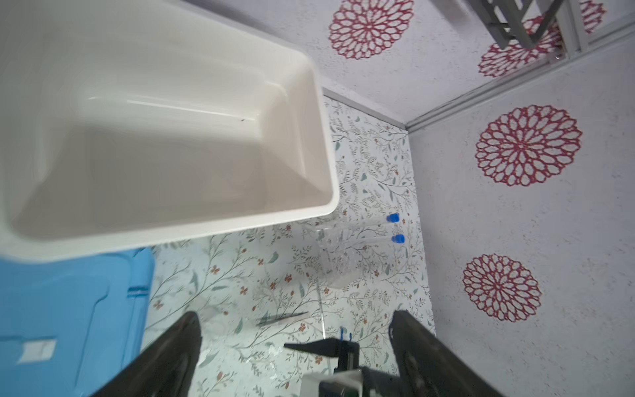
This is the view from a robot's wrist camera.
Can you tell how far the surface at x=46, y=30 is from the camera in inches? Digits only.
9.1
I need the depth offset of the surface at x=487, y=357 relative to the surface at x=467, y=21, please. I need it in inches. Digits only.
6.9
The surface at x=467, y=21 and the surface at x=46, y=30: distance in inches? Digits only.
27.4
distance camera the surface at x=473, y=76
I need it in inches. Digits only.
24.9
I'd like the distance from the camera to the surface at x=543, y=334. I need it in inches. Digits only.
22.2
Could you estimate how far the surface at x=539, y=370 is from the camera in inches? Digits only.
22.3
